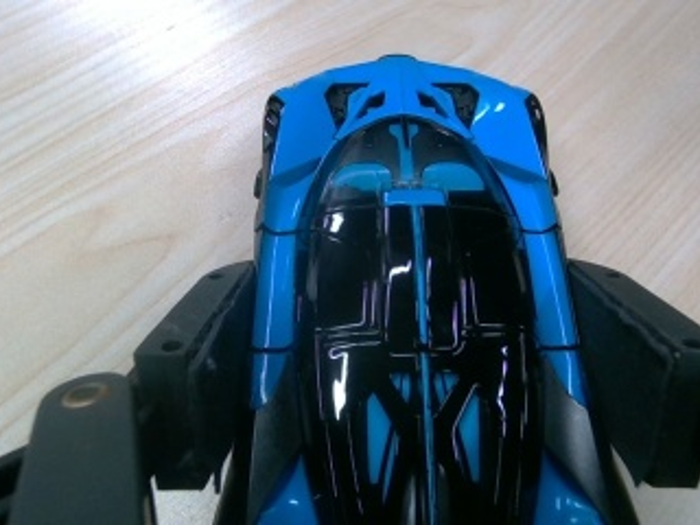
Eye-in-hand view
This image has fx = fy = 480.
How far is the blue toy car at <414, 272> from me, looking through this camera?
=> Roughly 3.0 inches.
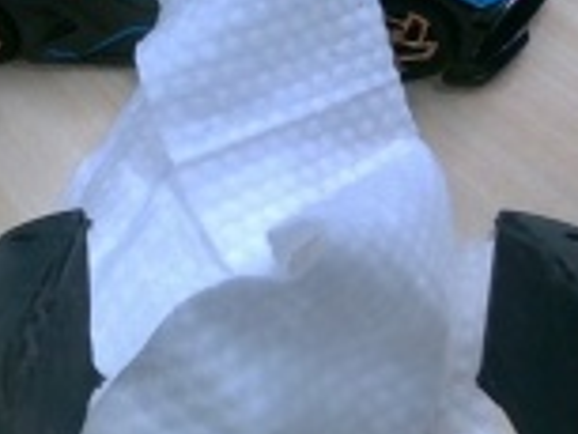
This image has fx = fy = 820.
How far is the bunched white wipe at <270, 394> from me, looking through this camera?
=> Roughly 3.9 inches.
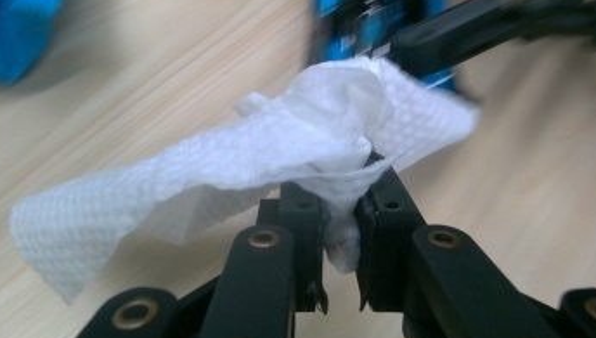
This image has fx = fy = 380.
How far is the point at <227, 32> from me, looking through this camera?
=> Roughly 7.1 inches.
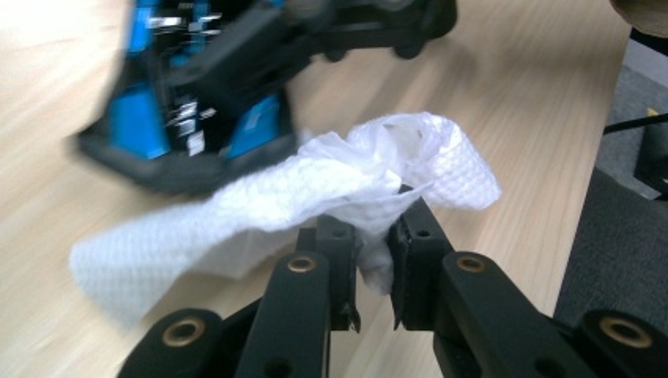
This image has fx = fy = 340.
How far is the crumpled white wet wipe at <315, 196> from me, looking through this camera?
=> Roughly 3.4 inches.
